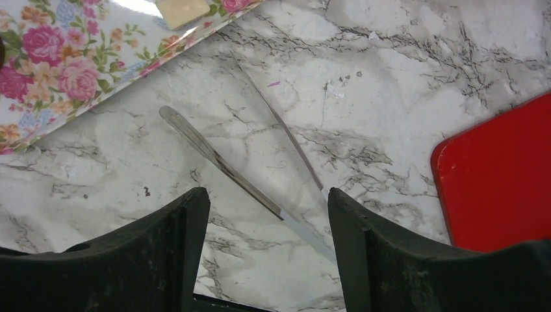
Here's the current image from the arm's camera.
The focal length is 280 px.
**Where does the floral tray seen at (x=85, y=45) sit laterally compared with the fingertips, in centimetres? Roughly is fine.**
Left by 15 centimetres.

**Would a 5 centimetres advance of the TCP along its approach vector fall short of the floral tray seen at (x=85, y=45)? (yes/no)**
Yes.

